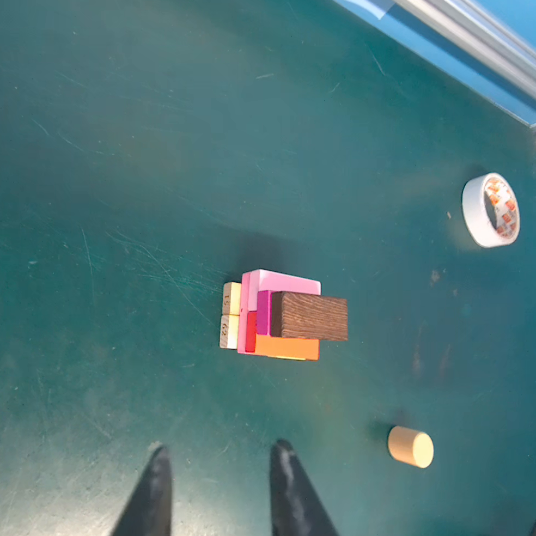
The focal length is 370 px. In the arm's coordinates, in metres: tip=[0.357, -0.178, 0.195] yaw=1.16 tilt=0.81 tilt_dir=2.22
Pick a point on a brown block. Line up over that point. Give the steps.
Brown block: pixel (310, 315)
Spot straight below the gripper: (95, 379)
Error right in the image ≈ 0.128 m
Error up in the image ≈ 0.038 m
Image right, in the arm's axes = (cos(yaw), sin(yaw)) = (cos(1.16), sin(1.16)) = (0.399, 0.917)
Image up, in the arm's axes = (-sin(yaw), cos(yaw)) = (-0.917, 0.399)
Move = error right × image right + error up × image up = 0.128 × (0.399, 0.917) + 0.038 × (-0.917, 0.399) = (0.016, 0.133) m
Target = tip + move = (0.357, -0.178) + (0.016, 0.133) = (0.373, -0.045) m
Distance to move = √(0.016² + 0.133²) = 0.134 m
Lined up before moving (within 0.02 m)? 0.134 ≥ 0.02, so no
